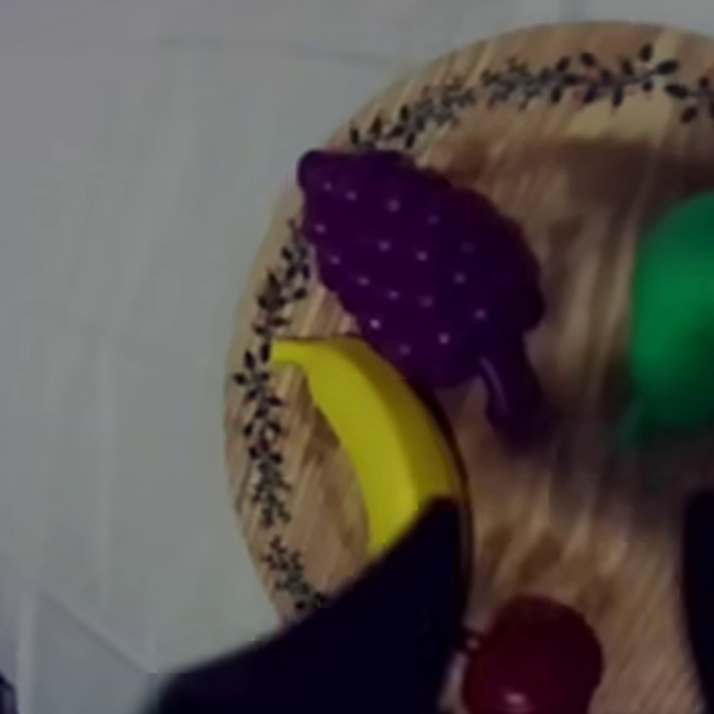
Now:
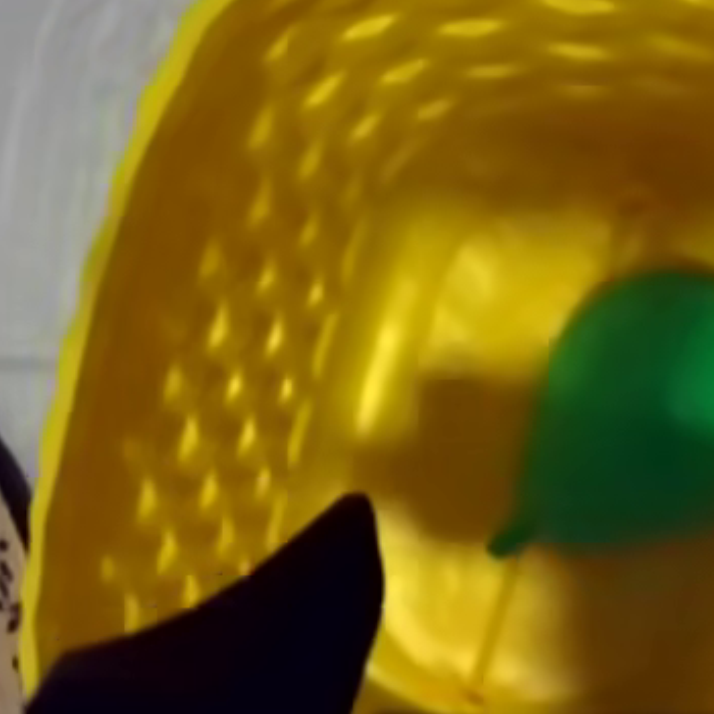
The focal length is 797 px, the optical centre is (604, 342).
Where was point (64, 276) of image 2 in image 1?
out of view
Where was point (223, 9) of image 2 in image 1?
out of view
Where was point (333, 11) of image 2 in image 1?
out of view
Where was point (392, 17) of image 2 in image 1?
out of view
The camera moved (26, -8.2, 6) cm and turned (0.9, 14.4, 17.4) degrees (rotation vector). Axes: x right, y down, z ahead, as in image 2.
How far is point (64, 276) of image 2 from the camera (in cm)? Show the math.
Same point in image 1: out of view, so can't triangulate
Estimated depth ≈ 22.5 cm
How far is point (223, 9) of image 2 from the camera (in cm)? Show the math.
Same point in image 1: out of view, so can't triangulate
Estimated depth ≈ 11.4 cm
